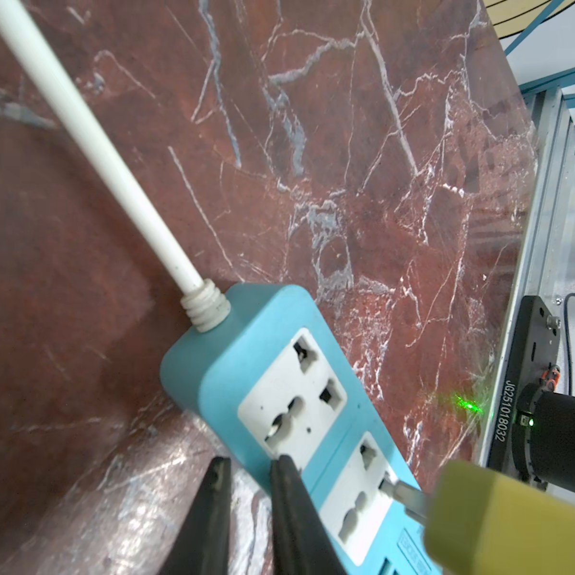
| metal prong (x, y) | (398,492) |
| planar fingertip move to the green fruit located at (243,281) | Green fruit not found. |
